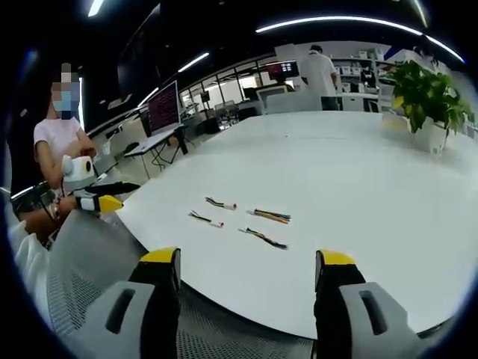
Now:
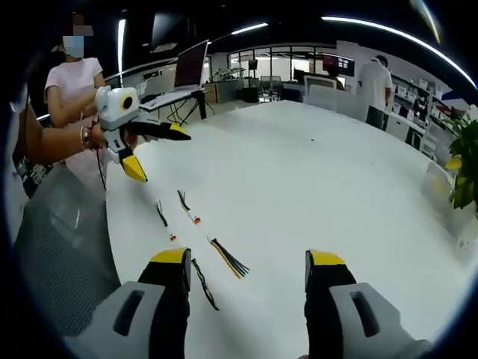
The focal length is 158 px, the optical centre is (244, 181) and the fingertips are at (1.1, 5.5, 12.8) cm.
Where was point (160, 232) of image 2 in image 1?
[207, 227]
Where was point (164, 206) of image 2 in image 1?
[199, 211]
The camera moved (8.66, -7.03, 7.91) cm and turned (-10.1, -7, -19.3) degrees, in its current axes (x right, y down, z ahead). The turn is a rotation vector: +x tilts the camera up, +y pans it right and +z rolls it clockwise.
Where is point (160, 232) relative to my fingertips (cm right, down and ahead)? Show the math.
Same point in image 1: (207, 227)
Lens distortion: too large to triangulate
Depth by eye ≈ 22.4 cm
Right of the camera ≈ -13.9 cm
Down from the camera ≈ 8.4 cm
From the fingertips = (right, down, depth) - fingertips = (-13.9, 8.4, 22.4) - (1.1, 5.5, 12.8) = (-15.0, 2.9, 9.6) cm
Between the fingers? no
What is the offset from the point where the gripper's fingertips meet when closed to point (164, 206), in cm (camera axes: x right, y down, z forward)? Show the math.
Same point in image 1: (199, 211)
Lens distortion: too large to triangulate
Depth by eye ≈ 27.0 cm
Right of the camera ≈ -15.1 cm
Down from the camera ≈ 4.7 cm
From the fingertips = (right, down, depth) - fingertips = (-15.1, 4.7, 27.0) - (1.1, 5.5, 12.8) = (-16.2, -0.8, 14.2) cm
Between the fingers? no
